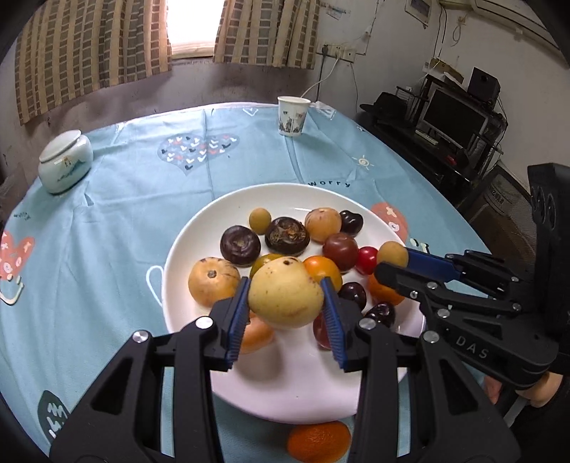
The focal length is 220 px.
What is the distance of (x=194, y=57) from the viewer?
2.287ft

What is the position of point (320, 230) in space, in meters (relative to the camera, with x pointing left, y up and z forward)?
(-0.038, -0.005, 0.229)

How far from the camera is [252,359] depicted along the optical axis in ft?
0.506

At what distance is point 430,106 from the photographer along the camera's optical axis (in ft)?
3.477

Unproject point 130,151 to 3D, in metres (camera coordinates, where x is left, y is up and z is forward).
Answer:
(0.315, 0.152, 0.345)

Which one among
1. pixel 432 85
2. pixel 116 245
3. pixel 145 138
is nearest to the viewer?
pixel 116 245

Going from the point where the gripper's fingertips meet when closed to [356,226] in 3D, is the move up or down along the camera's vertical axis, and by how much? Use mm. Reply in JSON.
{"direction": "up", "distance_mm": 34}

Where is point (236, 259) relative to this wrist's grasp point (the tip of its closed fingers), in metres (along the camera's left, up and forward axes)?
(0.045, 0.004, 0.071)

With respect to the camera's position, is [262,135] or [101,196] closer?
[101,196]

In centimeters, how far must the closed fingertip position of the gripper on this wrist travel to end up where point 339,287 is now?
8.1

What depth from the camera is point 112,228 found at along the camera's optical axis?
0.732 feet

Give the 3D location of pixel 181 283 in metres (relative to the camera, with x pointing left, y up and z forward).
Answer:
(0.092, -0.051, 0.174)

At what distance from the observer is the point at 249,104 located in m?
0.555

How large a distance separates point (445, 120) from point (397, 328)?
4.764ft

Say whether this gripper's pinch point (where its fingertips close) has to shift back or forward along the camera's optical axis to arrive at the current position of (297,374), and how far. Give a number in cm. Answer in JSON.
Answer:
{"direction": "forward", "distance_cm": 2.0}

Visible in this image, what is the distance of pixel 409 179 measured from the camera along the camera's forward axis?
0.376 meters

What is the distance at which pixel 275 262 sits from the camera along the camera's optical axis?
110mm

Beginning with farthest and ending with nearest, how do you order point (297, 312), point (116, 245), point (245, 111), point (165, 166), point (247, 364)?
point (245, 111), point (165, 166), point (116, 245), point (247, 364), point (297, 312)

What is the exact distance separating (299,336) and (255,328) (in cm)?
4.8

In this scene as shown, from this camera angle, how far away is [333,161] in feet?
1.301

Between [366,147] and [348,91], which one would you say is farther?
[348,91]

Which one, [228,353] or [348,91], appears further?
[348,91]

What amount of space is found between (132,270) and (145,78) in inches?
38.26

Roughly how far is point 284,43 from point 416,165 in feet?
2.661

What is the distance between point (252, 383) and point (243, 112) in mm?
569

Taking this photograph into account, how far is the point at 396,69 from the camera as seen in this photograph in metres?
1.006

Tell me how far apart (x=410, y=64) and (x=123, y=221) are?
166.6cm
